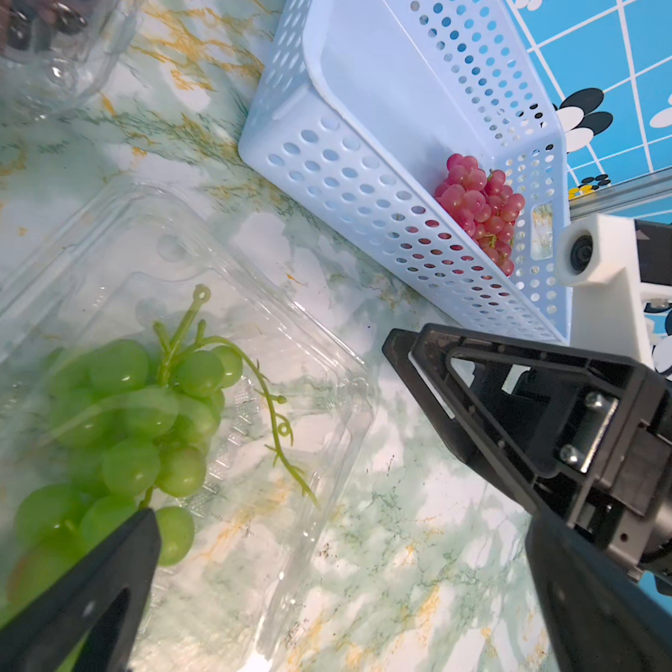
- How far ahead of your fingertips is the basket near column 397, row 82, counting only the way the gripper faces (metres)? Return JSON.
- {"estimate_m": 0.343}
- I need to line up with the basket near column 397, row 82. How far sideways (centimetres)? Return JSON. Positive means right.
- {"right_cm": 5.8}
